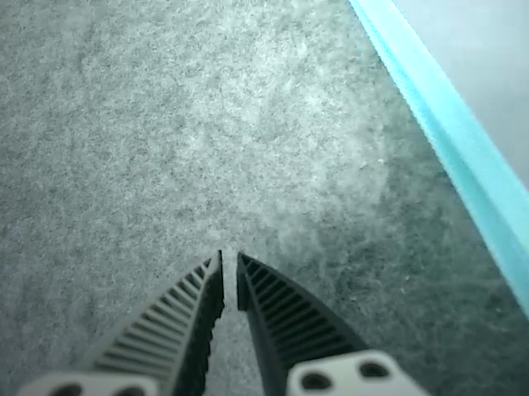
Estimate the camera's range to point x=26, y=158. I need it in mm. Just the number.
211
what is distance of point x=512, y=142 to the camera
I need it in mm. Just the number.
146
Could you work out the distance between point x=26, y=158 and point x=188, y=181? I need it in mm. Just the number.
104
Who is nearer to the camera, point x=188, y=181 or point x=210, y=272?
point x=210, y=272
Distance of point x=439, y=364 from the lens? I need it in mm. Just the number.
132
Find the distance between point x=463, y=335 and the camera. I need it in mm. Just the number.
133
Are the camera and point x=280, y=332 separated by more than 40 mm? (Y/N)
Y
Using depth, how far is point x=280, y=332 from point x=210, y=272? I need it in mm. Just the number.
34
